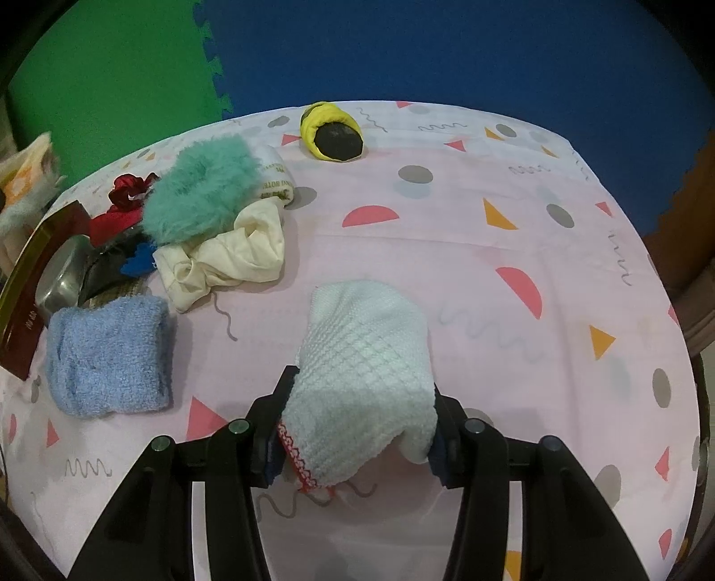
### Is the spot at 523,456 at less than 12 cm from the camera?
Yes.

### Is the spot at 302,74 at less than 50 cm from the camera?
Yes.

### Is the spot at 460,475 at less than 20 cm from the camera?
Yes.

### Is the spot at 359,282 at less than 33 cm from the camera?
Yes.

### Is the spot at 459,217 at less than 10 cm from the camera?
No.

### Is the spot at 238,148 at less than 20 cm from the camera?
Yes.

